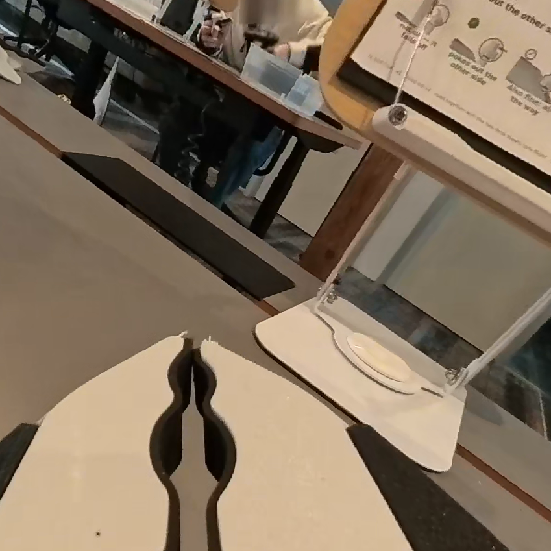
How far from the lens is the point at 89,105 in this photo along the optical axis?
8.283ft

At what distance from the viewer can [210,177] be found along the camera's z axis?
300.5 cm

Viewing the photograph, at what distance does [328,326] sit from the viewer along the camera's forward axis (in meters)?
0.477

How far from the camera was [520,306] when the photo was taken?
363.6 centimetres

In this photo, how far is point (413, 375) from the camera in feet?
1.560

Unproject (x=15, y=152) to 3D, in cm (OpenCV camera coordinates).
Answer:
(-23.1, -10.5, 46.3)

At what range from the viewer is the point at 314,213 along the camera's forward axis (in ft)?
13.446

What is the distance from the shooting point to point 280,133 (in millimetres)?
2664

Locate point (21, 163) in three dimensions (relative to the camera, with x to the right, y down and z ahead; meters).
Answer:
(-0.219, -0.093, 0.449)

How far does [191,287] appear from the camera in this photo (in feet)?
1.334

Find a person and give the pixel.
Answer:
(275, 18)
